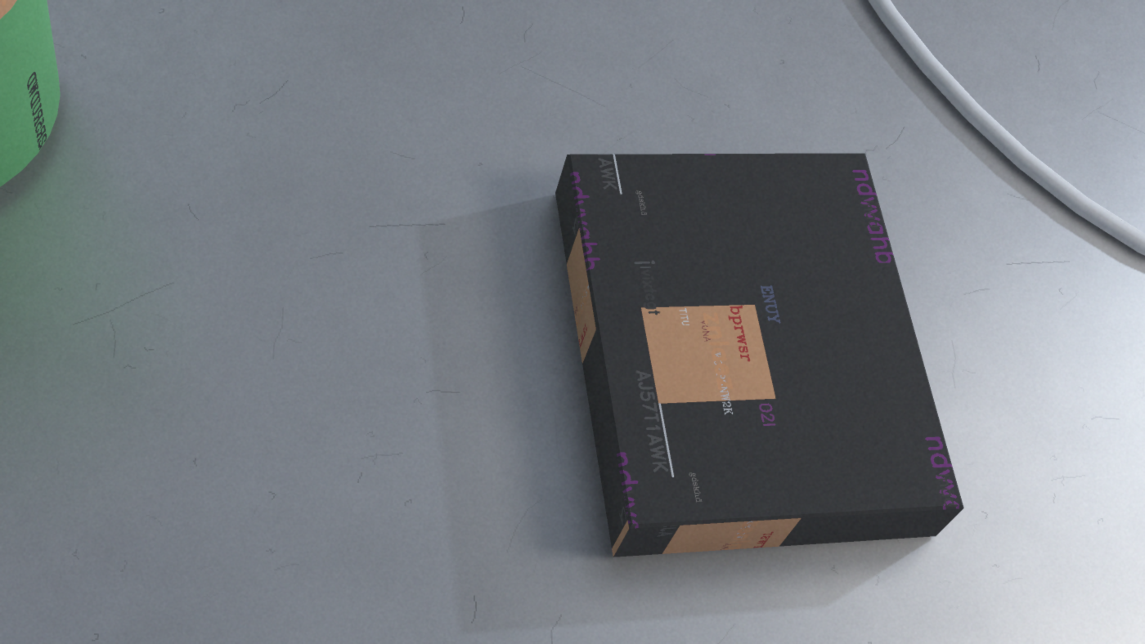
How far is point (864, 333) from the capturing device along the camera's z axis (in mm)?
448

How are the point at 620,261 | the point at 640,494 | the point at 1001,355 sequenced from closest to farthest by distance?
the point at 640,494 → the point at 620,261 → the point at 1001,355

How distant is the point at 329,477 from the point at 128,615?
6.3 cm

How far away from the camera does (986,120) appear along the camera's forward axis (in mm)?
520

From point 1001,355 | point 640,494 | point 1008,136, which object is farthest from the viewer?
point 1008,136

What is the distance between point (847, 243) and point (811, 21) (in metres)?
0.108

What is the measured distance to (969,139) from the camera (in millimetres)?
522

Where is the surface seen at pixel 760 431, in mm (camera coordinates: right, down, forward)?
(51, 30, 425)

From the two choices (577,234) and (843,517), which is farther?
(577,234)

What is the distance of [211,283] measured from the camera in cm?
44.2

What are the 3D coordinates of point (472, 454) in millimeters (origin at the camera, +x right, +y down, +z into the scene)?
(-28, 37, 430)

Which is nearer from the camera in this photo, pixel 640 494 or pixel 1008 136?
pixel 640 494

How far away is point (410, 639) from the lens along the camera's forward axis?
0.400 m

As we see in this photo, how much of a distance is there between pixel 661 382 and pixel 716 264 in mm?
44

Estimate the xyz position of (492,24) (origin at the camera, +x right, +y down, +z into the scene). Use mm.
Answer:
(-26, -98, 509)

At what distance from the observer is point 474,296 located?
456 mm

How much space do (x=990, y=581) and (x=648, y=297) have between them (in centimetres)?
12.6

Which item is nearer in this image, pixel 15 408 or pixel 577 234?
pixel 15 408

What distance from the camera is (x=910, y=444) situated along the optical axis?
432 millimetres

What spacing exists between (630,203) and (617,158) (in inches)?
0.64

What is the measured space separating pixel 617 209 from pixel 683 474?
8.5 cm

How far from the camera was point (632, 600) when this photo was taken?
0.417 metres

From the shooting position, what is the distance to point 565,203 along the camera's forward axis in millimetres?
465
